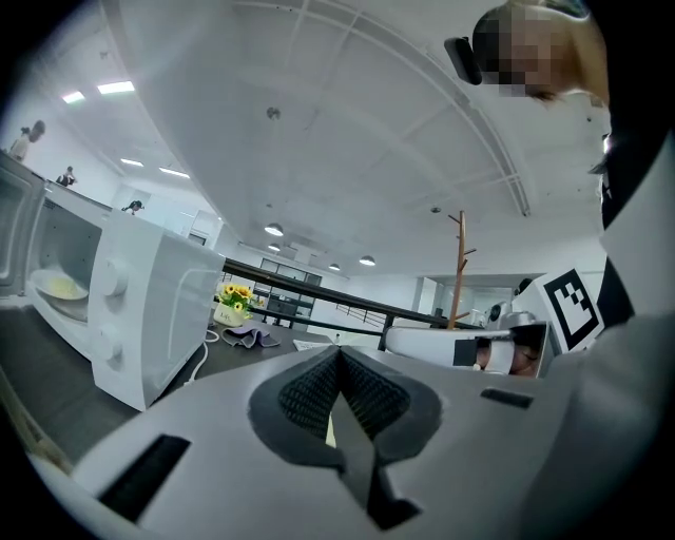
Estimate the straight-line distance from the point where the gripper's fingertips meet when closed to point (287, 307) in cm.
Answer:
743.4

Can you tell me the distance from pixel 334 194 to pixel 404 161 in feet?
5.80

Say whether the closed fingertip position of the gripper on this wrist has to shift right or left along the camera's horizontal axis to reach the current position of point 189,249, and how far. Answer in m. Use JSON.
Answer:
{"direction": "left", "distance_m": 0.217}

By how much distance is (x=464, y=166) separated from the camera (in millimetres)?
2035

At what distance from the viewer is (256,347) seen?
0.47 m

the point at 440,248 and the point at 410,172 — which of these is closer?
the point at 410,172

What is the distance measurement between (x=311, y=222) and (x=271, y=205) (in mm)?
1332

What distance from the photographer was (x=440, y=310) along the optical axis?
3.58 m

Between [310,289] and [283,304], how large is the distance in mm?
6554

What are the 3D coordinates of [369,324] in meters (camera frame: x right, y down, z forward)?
(1.237, 2.060, 5.758)

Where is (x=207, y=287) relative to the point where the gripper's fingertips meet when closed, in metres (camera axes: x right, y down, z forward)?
(-0.292, -0.015, 0.183)

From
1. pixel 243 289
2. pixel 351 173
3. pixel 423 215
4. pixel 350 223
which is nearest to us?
pixel 243 289

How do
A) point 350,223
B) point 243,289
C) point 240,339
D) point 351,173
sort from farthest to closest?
point 350,223 > point 351,173 > point 243,289 > point 240,339

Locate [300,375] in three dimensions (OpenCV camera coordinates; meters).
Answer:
(-0.018, 0.053, 0.069)

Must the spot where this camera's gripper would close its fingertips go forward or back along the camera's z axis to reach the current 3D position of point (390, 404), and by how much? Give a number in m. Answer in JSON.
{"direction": "back", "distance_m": 0.050}

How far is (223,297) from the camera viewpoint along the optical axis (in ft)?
1.76

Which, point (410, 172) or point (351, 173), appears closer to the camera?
point (410, 172)

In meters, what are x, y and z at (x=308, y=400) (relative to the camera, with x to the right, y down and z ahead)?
(-0.015, 0.071, 0.072)

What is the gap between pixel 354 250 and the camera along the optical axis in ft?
19.50

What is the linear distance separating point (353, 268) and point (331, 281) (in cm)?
114.3

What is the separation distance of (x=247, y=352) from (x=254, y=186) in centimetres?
441.4

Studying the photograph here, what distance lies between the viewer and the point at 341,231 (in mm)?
5229

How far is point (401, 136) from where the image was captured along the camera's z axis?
2.00 metres

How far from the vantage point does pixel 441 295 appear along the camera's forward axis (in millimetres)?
4921

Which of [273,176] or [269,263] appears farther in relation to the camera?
[269,263]

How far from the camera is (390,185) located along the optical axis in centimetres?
303.6

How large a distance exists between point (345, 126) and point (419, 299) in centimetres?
473.2
